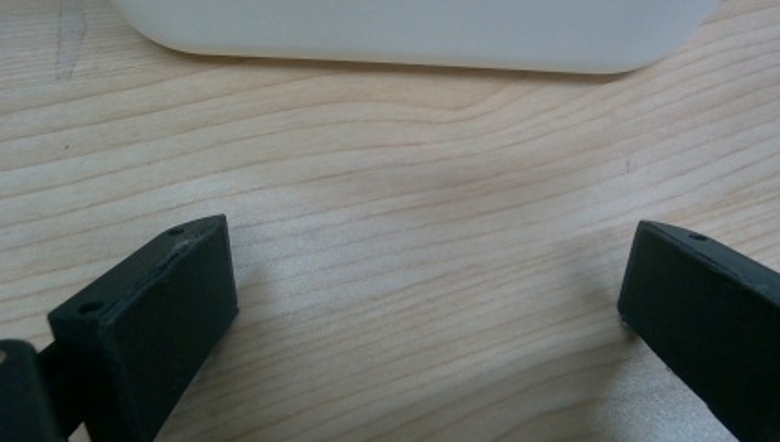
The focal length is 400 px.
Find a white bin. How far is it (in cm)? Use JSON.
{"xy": [414, 32], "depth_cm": 10.9}
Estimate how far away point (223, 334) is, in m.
0.086
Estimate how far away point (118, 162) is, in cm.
11.3
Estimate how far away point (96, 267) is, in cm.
10.0
